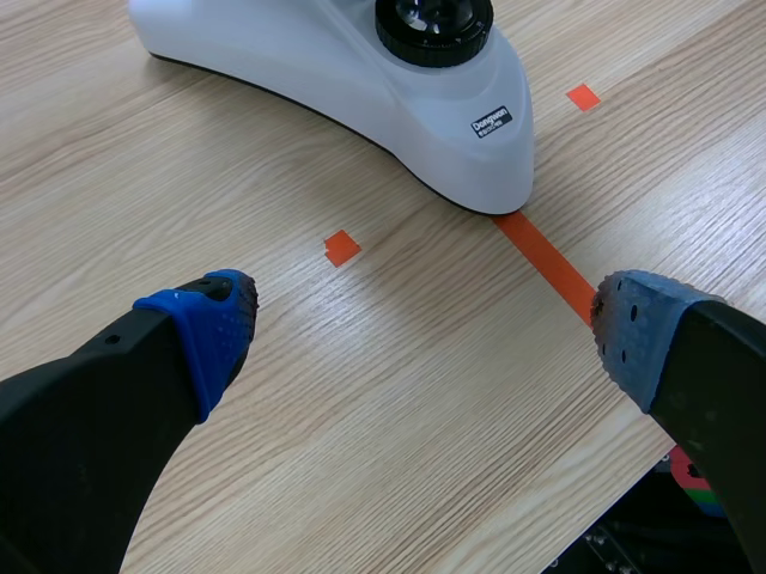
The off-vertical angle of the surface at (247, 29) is 48°.
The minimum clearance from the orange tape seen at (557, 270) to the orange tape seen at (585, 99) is 10.5 centimetres.
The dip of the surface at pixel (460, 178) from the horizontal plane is 72°.
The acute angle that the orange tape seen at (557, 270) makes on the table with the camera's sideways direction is 54°.
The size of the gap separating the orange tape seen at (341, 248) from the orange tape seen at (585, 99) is 19.6 centimetres.
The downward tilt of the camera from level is 68°.
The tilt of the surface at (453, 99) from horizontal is 32°.
